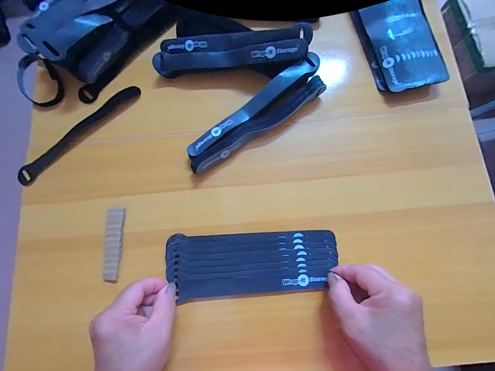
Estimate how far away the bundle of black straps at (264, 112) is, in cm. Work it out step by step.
Opposite edges: (190, 159), (320, 65)
Real span ≈ 20.6 cm
Span in the image = sqrt((320 - 190)^2 + (159 - 65)^2) = 160 px
Focal length ≈ 230 px
Depth = focal length * real span / span in the image = 230 * 20.6 / 160 = 29.6 cm
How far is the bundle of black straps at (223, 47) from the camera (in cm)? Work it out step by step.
Opposite edges: (152, 60), (311, 39)
Real span ≈ 21.3 cm
Span in the image = sqrt((311 - 152)^2 + (60 - 39)^2) = 160 px
Depth = focal length * real span / span in the image = 230 * 21.3 / 160 = 30.6 cm
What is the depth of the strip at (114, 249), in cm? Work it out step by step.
Opposite edges: (116, 206), (109, 282)
Real span ≈ 9.1 cm
Span in the image = sqrt((116 - 109)^2 + (282 - 206)^2) = 76 px
Depth = focal length * real span / span in the image = 230 * 9.1 / 76 = 27.5 cm
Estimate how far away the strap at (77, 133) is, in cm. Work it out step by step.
Opposite edges: (19, 181), (136, 86)
Real span ≈ 20.4 cm
Span in the image = sqrt((136 - 19)^2 + (181 - 86)^2) = 151 px
Depth = focal length * real span / span in the image = 230 * 20.4 / 151 = 31.1 cm
